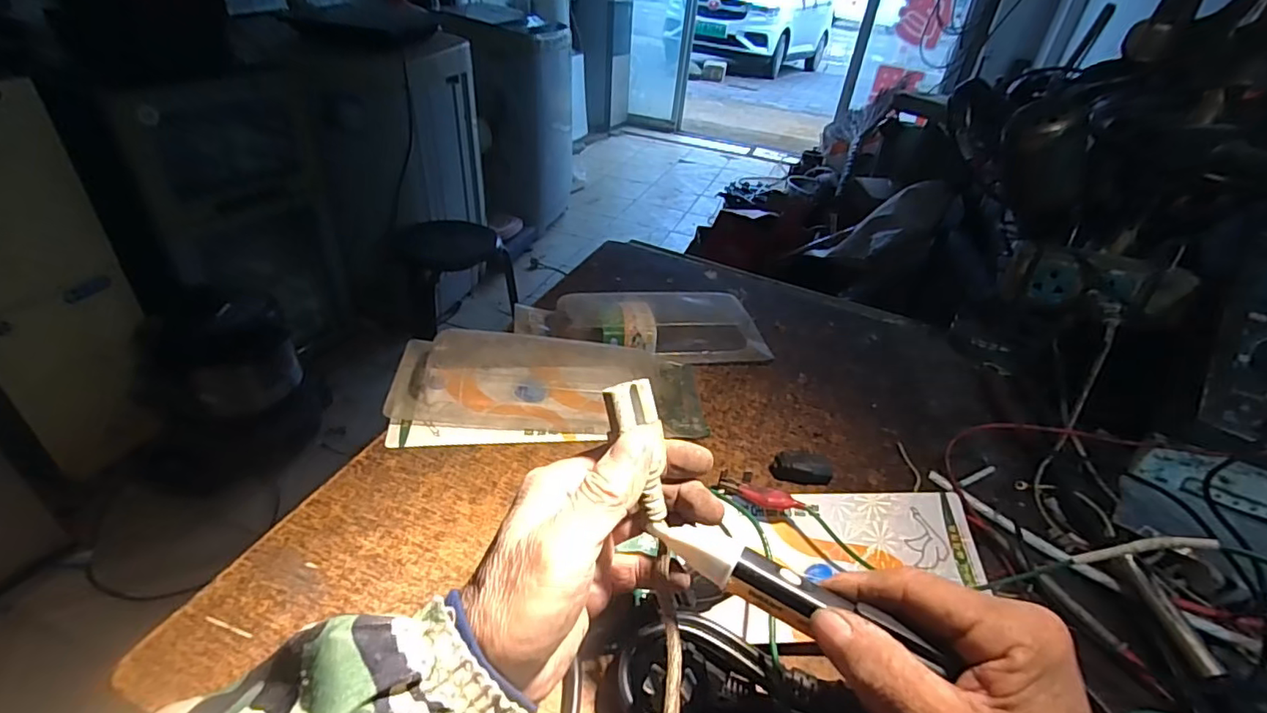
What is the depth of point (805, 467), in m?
0.425
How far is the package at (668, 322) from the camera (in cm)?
54.2
